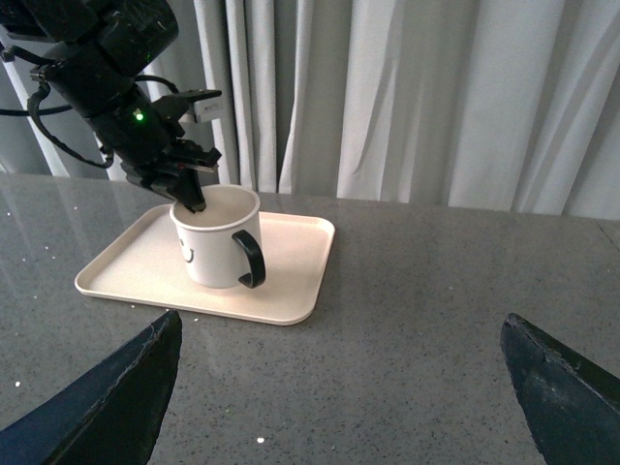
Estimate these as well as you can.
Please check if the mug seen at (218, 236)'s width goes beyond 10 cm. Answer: no
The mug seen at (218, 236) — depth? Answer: 39 cm
